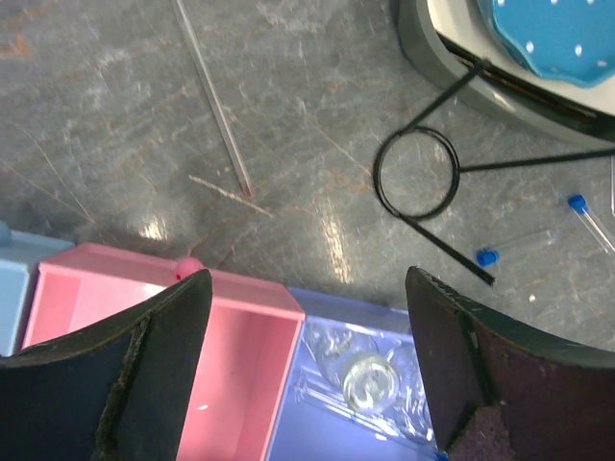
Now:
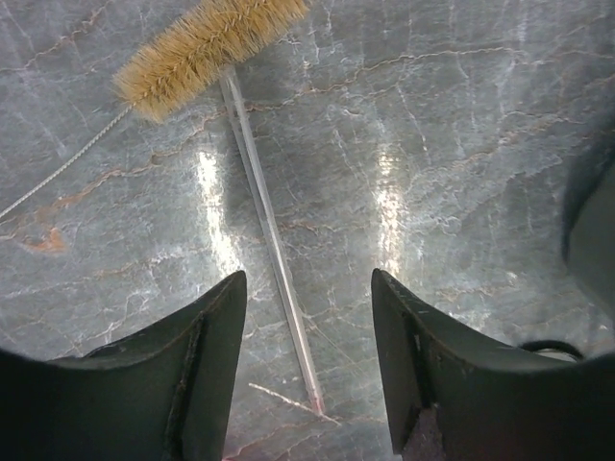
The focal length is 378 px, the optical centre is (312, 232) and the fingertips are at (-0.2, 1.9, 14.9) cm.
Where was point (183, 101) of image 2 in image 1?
out of view
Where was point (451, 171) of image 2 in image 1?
out of view
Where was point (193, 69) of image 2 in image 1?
out of view
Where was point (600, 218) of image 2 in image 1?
out of view
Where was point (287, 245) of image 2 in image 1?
[202, 46]
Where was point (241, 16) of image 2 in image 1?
out of view
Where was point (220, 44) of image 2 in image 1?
out of view
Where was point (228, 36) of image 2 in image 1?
out of view
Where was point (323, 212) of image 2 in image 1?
[225, 20]
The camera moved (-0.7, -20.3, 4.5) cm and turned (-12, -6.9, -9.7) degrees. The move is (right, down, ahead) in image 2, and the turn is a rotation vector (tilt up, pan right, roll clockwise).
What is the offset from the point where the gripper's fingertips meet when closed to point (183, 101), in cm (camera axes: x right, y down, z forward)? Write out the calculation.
Same point in image 1: out of view, so can't triangulate
Depth ≈ 15.8 cm
Right of the camera = (x - centre x) · depth / focal length = (183 - 312) · 15.8 / 378 = -5.4 cm
Down from the camera = (y - centre y) · depth / focal length = (101 - 232) · 15.8 / 378 = -5.5 cm
From the fingertips = (right, down, depth) - fingertips = (-5.4, -5.5, 15.8) - (-0.2, 1.9, 14.9) = (-5.2, -7.4, 0.9) cm
Would closing now pinch that exact spot? no
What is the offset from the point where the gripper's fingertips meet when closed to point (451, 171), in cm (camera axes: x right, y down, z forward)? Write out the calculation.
Same point in image 1: out of view, so can't triangulate
Depth ≈ 19.1 cm
Right of the camera = (x - centre x) · depth / focal length = (451 - 312) · 19.1 / 378 = 7.0 cm
Down from the camera = (y - centre y) · depth / focal length = (171 - 232) · 19.1 / 378 = -3.1 cm
From the fingertips = (right, down, depth) - fingertips = (7.0, -3.1, 19.1) - (-0.2, 1.9, 14.9) = (7.2, -5.0, 4.2) cm
Would closing now pinch that exact spot? no
